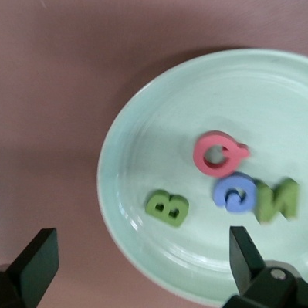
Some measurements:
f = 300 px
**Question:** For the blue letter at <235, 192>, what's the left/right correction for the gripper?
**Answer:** 6.3 cm to the right to line up with the blue letter at <235, 192>.

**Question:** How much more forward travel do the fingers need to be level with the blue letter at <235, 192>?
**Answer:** 5.2 cm in the pointing direction.

